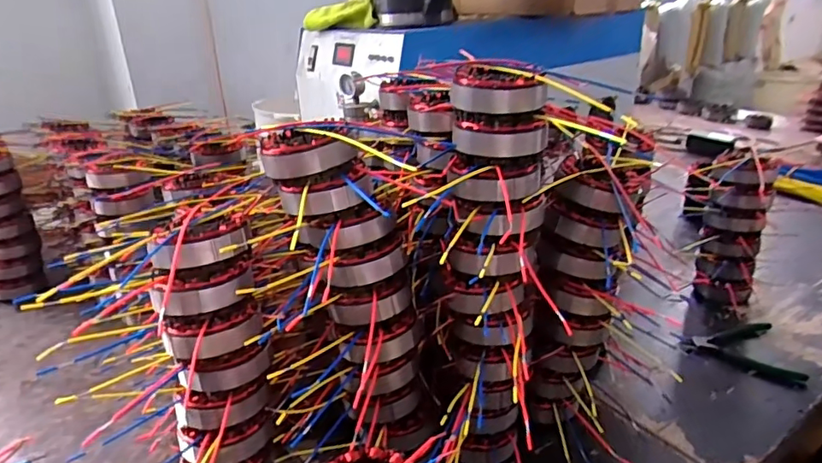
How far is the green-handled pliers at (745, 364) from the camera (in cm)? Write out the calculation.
Edge pixels: (681, 339), (807, 383)
Real size across the line of sight ≈ 18.6 cm
Apparent size = √((807 − 681)² + (383 − 339)²) = 133 px
Focal length ≈ 540 px
Depth = focal length × real size / apparent size = 540 × 18.6 / 133 = 75.5 cm
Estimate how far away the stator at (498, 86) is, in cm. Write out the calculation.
Edge pixels: (450, 86), (547, 94)
Real size across the line of sight ≈ 9.1 cm
Apparent size = √((547 − 450)² + (94 − 86)²) = 97 px
Depth = focal length × real size / apparent size = 540 × 9.1 / 97 = 50.7 cm
